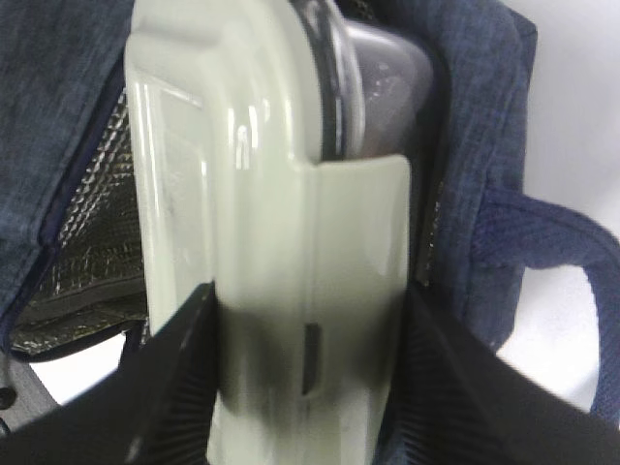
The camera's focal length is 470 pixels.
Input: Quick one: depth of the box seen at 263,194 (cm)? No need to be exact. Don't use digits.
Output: nine centimetres
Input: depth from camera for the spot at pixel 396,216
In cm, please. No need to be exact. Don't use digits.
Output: ten centimetres
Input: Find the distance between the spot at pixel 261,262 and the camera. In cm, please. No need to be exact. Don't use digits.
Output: nine centimetres
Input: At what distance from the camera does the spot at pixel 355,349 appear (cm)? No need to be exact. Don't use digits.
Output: ten centimetres
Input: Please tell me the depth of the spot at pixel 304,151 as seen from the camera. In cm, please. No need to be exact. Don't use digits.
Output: eight centimetres
